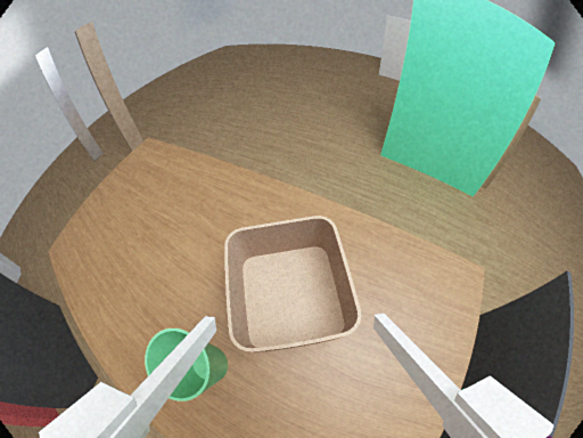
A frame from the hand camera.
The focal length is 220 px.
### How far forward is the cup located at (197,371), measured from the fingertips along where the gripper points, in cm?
Roughly 11.8 cm.

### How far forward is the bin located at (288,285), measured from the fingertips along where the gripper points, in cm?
Roughly 19.1 cm.

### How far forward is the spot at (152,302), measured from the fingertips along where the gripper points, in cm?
Roughly 17.7 cm.

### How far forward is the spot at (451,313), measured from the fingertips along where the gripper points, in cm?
Roughly 14.7 cm.

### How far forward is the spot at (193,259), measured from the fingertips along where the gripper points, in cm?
Roughly 22.2 cm.

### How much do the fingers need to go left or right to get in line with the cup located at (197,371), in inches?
Estimate: 5.4 in to the left.

